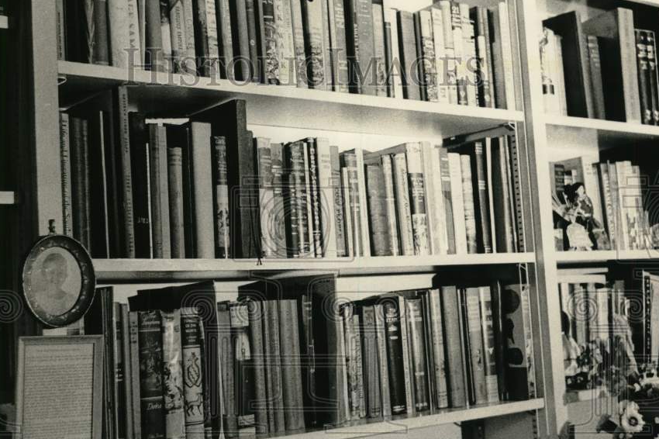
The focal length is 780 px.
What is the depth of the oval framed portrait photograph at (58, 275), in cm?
135.6
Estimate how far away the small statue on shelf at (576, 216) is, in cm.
188.8
